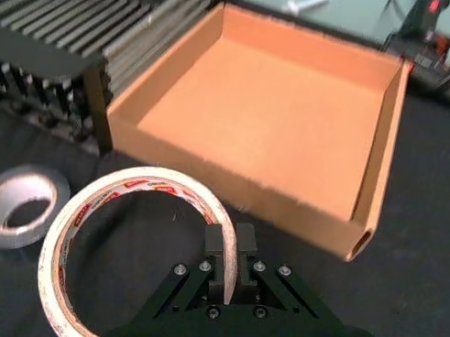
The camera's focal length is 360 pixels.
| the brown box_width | 20.2cm |
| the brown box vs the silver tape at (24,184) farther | The brown box |
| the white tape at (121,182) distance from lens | 19.4cm |
